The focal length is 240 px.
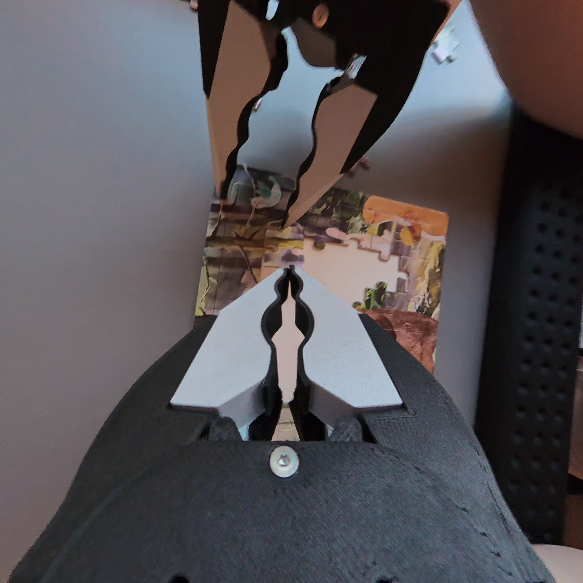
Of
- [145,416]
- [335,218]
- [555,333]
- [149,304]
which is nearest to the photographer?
[145,416]

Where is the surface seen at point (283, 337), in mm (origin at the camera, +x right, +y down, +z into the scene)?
(-6, 37, 200)

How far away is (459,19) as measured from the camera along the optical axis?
246mm

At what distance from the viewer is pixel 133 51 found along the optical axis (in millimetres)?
182

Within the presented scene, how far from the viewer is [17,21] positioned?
0.167 meters

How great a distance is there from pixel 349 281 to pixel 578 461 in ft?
1.201

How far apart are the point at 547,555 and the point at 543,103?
0.383 meters

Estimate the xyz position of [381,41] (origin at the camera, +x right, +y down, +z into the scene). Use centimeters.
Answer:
(3.7, -10.3, 10.1)

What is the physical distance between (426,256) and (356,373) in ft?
0.657

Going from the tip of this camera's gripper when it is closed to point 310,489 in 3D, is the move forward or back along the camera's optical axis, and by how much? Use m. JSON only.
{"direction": "back", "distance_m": 0.107}

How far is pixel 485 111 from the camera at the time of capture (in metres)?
0.250

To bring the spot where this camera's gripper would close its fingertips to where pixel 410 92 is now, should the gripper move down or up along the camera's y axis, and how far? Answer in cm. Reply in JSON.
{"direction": "up", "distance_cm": 7.8}

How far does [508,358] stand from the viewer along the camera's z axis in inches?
8.93

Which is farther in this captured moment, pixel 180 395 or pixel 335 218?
pixel 335 218

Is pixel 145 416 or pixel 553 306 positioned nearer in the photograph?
pixel 145 416

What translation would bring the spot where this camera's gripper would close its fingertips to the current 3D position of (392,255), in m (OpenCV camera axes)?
(0.093, -0.018, 0.071)

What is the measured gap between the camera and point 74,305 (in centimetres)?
16.9

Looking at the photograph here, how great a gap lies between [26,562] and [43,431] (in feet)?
0.580

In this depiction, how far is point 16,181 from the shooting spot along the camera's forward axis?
0.540 ft

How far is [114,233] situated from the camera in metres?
0.176

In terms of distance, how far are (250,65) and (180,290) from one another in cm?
14.2

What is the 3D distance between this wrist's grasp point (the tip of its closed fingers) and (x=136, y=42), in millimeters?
209

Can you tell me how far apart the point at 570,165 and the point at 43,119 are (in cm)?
45.5

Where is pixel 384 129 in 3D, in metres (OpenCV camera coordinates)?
(0.048, -0.083, 0.126)

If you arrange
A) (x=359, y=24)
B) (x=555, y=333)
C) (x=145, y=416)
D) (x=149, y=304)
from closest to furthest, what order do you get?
(x=145, y=416) < (x=359, y=24) < (x=149, y=304) < (x=555, y=333)

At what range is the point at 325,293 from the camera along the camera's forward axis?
0.109 meters

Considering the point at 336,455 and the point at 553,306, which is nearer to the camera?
the point at 336,455
